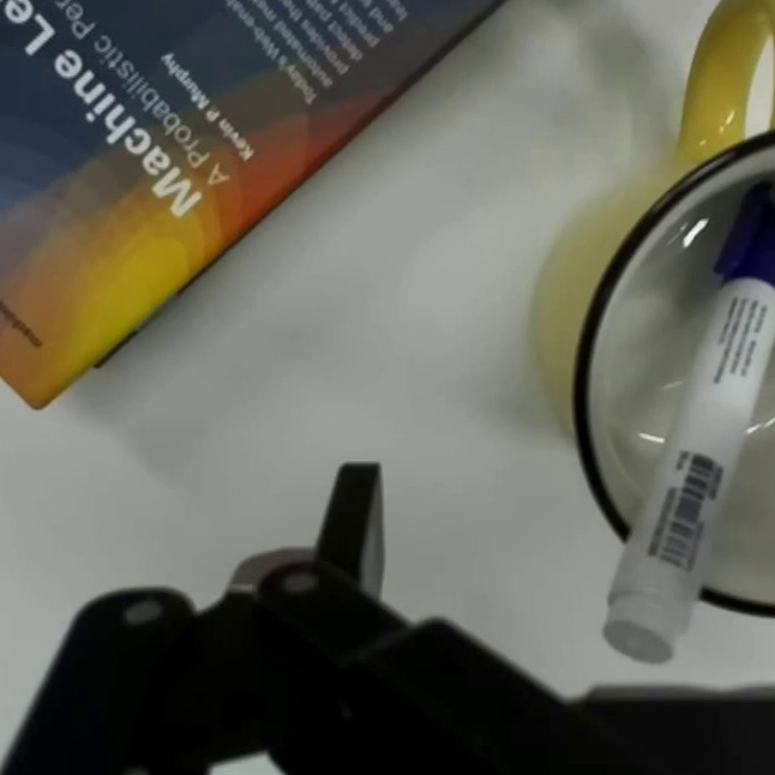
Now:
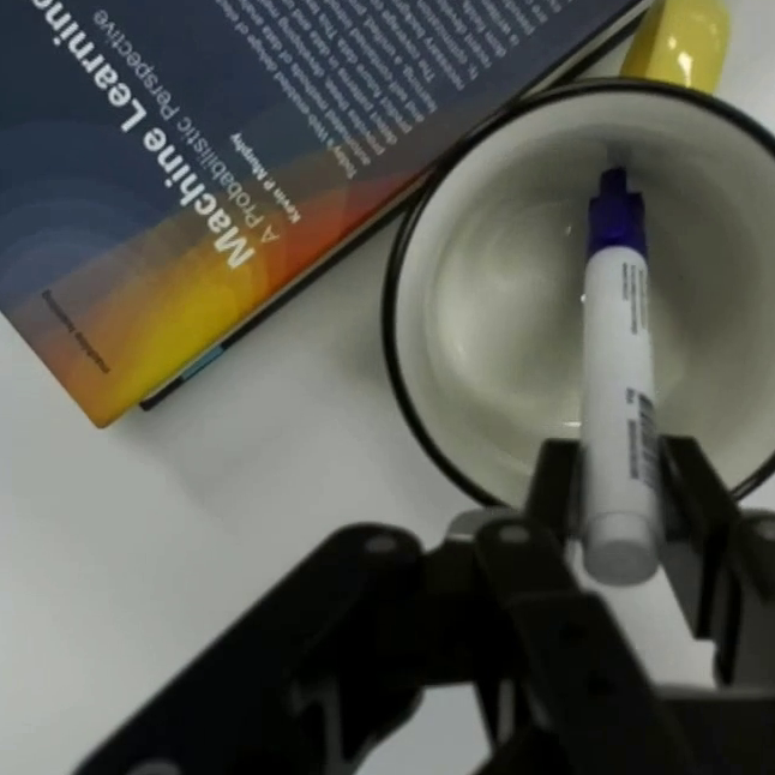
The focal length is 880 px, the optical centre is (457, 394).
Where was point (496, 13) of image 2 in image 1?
out of view
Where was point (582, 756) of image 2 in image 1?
on the gripper
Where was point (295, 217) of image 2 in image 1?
[247, 153]
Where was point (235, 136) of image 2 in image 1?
[167, 56]
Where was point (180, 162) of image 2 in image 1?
[102, 91]
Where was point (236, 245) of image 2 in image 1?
[179, 189]
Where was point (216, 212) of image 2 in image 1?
[152, 151]
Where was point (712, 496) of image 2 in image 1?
on the gripper
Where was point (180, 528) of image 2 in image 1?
[138, 504]
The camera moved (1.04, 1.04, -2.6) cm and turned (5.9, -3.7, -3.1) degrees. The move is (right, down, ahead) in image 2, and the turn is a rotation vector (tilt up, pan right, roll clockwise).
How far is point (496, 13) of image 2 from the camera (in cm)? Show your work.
In image 1: out of view, so can't triangulate
Estimated depth: about 21.2 cm
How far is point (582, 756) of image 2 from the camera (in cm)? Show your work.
In image 1: it moves with the camera, so can't triangulate
Estimated depth: about 7.8 cm
